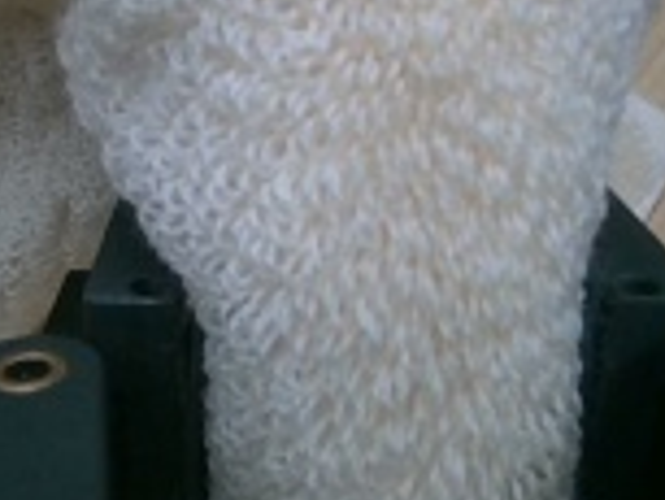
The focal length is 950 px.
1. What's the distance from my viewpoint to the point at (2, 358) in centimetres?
Around 7.4cm
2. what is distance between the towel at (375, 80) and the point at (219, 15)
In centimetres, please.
Around 1.3cm
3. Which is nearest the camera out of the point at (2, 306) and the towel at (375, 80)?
The towel at (375, 80)
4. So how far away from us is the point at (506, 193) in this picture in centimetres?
Around 7.4cm
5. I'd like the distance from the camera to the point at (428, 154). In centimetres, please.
Around 7.3cm
